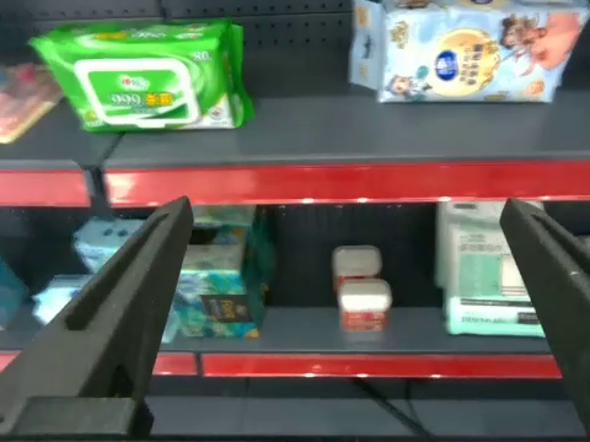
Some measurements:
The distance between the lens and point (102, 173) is 18in.
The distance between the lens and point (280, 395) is 40in.
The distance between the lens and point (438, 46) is 17in.
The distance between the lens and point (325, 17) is 24in.
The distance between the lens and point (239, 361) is 28in.
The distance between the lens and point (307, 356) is 27in.
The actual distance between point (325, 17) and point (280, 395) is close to 33in.
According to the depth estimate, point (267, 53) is 25in from the camera.
